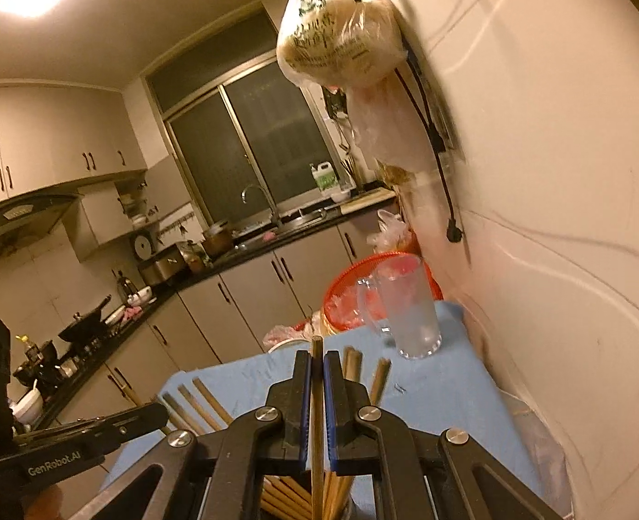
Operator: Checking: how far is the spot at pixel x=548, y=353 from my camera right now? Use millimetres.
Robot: around 291 mm
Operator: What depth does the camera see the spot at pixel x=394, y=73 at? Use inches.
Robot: around 18.9 in
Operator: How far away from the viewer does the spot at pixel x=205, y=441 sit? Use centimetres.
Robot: around 6.4 cm
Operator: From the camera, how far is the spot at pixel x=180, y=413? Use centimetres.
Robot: around 17.4 cm
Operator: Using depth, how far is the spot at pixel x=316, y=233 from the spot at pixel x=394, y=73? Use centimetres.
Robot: around 101.4 cm
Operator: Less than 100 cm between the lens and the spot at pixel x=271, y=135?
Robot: no
